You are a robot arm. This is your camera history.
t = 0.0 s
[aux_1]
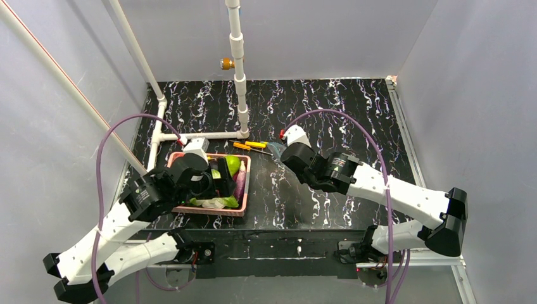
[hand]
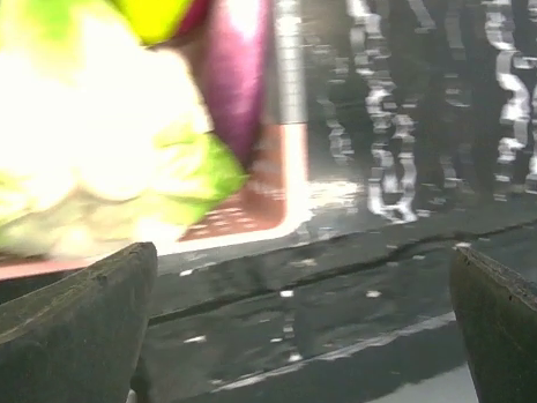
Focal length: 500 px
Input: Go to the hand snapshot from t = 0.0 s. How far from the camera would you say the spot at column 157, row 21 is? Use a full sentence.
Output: The spot at column 157, row 21 sits 10.2 in from the camera.
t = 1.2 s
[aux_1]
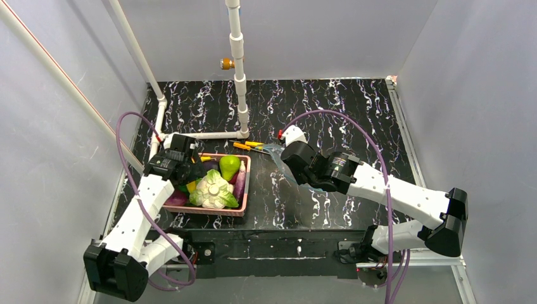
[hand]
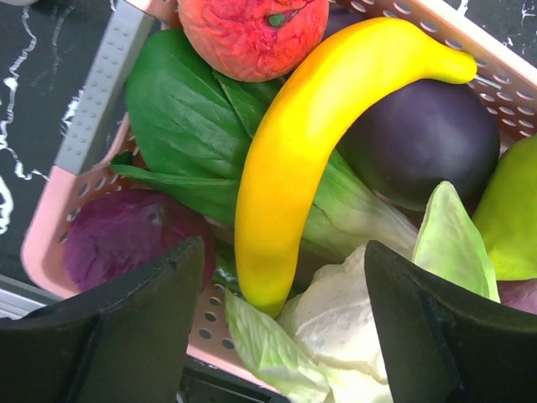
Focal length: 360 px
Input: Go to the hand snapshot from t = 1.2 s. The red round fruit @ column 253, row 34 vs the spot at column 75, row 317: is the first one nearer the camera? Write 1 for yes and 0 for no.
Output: 0
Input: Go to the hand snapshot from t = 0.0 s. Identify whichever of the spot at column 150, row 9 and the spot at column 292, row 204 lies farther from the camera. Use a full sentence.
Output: In terms of distance to the camera, between the spot at column 150, row 9 and the spot at column 292, row 204 the larger belongs to the spot at column 292, row 204.
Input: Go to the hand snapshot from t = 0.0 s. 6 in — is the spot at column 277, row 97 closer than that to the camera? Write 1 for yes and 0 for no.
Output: 0
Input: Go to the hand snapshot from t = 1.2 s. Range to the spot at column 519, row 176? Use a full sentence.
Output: Relative to the camera, the spot at column 519, row 176 sits at a depth of 6.4 in.
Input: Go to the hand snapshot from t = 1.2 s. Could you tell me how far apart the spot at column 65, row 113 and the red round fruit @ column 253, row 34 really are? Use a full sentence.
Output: The segment joining the spot at column 65, row 113 and the red round fruit @ column 253, row 34 has a length of 6.6 in.
